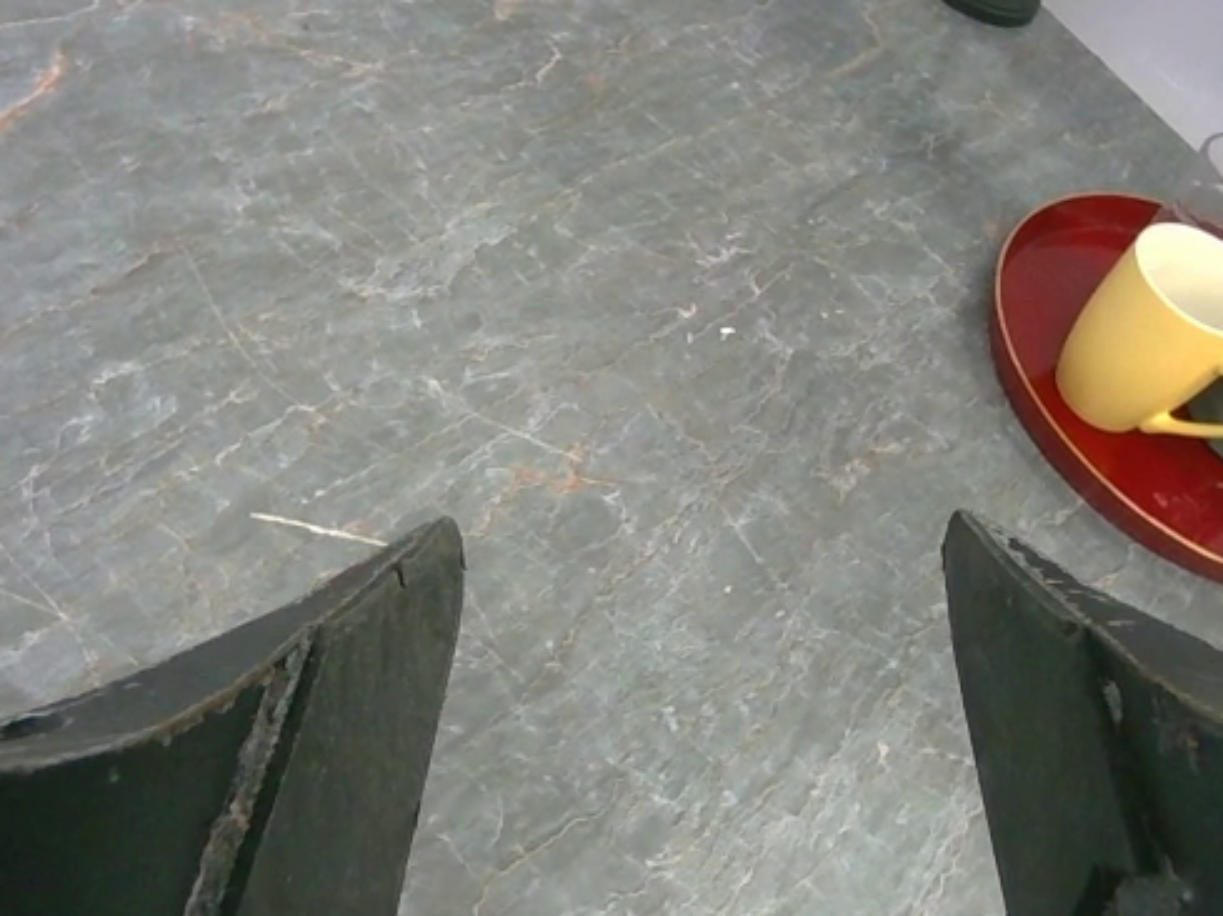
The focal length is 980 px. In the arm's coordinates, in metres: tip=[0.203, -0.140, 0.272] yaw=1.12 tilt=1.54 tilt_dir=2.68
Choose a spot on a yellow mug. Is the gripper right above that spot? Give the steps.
Yellow mug: pixel (1176, 314)
Where the gripper would land: (526, 901)
Gap right in the picture ≈ 0.280 m
Gap up in the picture ≈ 0.259 m
Picture right, in the arm's axes = (cos(yaw), sin(yaw)) = (cos(1.12), sin(1.12)) = (0.436, 0.900)
Picture up, in the arm's axes = (-sin(yaw), cos(yaw)) = (-0.900, 0.436)
Move = gap right × picture right + gap up × picture up = 0.280 × (0.436, 0.900) + 0.259 × (-0.900, 0.436) = (-0.111, 0.365) m
Goal = tip + move = (0.203, -0.140) + (-0.111, 0.365) = (0.092, 0.225) m
Length of the move = √((-0.111)² + 0.365²) = 0.382 m
Lined up (within 0.02 m)? 0.382 ≥ 0.02, so no
